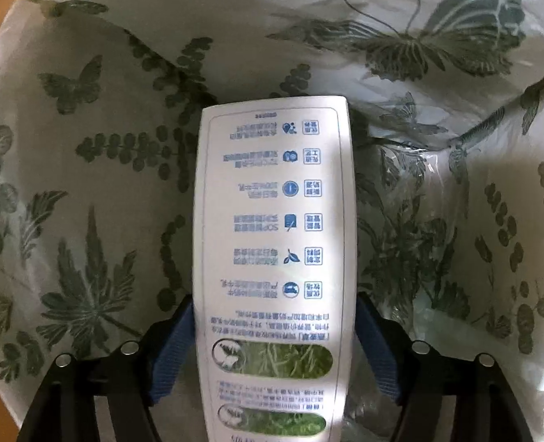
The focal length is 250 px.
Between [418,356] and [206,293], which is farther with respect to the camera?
[206,293]

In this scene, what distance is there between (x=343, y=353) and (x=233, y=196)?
72mm

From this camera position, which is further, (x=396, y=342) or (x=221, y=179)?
(x=221, y=179)

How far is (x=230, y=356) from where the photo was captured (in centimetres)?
9.0

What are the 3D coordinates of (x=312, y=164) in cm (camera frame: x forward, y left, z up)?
(9.5, -1.5, 2.2)

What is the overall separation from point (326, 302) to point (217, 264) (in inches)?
1.70

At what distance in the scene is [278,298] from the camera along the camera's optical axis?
89mm

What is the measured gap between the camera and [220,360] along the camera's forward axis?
90 millimetres

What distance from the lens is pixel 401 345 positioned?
7.1 centimetres

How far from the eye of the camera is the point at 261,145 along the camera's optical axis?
0.324 feet

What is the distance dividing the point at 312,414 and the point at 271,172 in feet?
0.328

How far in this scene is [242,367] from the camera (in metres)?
0.088

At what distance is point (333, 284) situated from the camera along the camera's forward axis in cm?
8.6

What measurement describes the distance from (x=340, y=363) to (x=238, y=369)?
0.040m

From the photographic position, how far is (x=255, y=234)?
9.3cm

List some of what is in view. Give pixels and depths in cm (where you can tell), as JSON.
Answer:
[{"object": "white milk carton", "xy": [275, 269], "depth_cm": 9.0}, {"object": "leaf-and-butterfly printed liner bag", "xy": [462, 211]}]

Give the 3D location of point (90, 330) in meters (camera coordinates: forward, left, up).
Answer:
(0.086, 0.084, -0.049)
